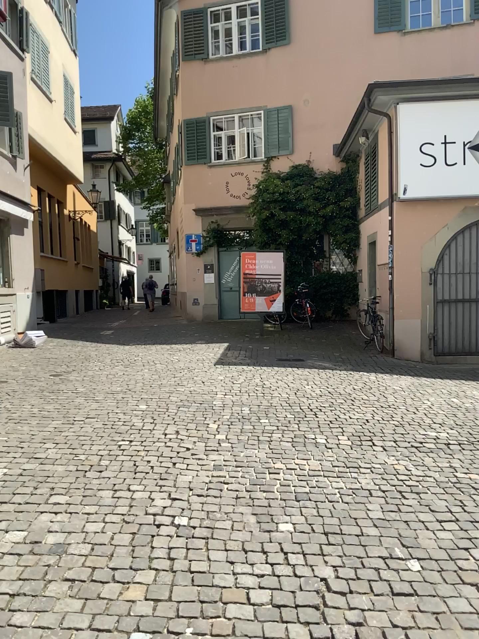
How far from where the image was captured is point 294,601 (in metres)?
2.38

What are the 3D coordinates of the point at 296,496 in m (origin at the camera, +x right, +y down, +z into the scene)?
(0.37, 1.18, 3.50)

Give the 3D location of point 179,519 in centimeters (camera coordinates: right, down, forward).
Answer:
(-36, 118, 311)

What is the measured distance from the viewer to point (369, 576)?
2.60 m

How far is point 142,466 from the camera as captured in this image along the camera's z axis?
3.91 m

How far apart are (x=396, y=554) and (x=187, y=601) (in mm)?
1160

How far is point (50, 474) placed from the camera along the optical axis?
3.73m

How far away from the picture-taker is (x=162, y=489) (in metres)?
3.52

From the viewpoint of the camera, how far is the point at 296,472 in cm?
397

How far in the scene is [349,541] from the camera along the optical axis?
293 cm

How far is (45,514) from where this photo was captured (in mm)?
3137

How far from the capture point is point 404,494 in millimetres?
3580

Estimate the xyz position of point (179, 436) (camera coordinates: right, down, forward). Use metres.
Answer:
(-0.53, 1.04, 4.64)

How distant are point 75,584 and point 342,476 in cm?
208
